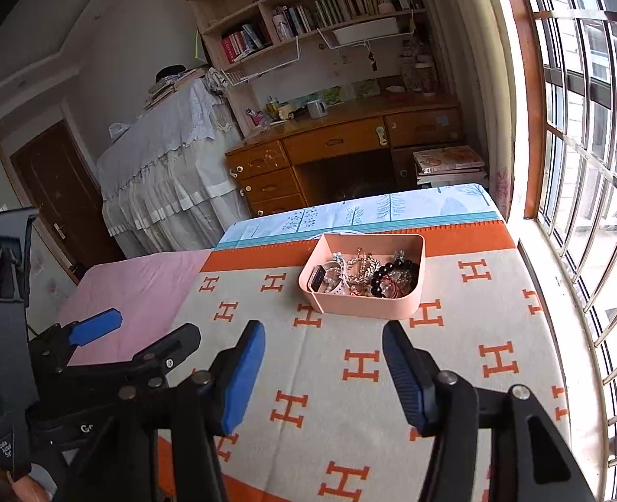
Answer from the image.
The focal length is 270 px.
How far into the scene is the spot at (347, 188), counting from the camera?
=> It's 61.2 in away.
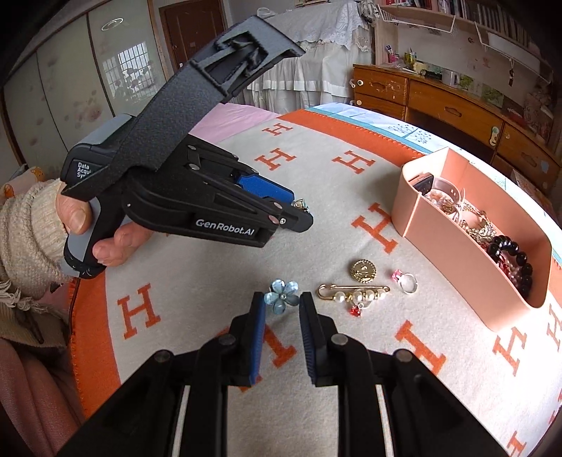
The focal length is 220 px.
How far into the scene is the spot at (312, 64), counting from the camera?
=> It's 37.1 in away.
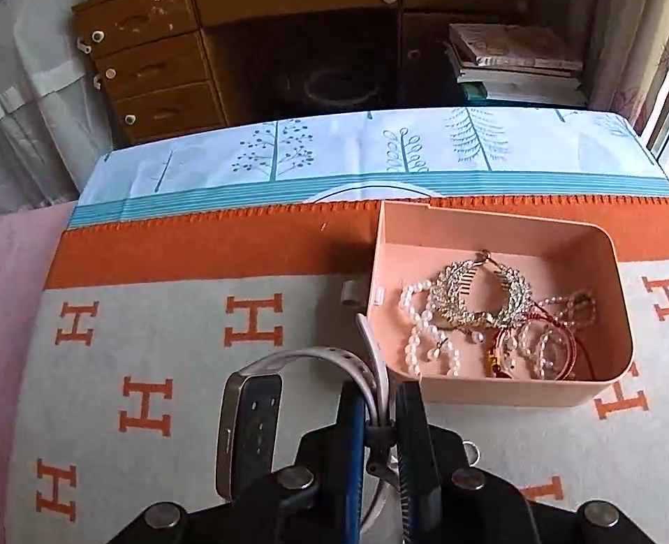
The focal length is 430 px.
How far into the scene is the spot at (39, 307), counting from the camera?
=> It's 13.8 in away.
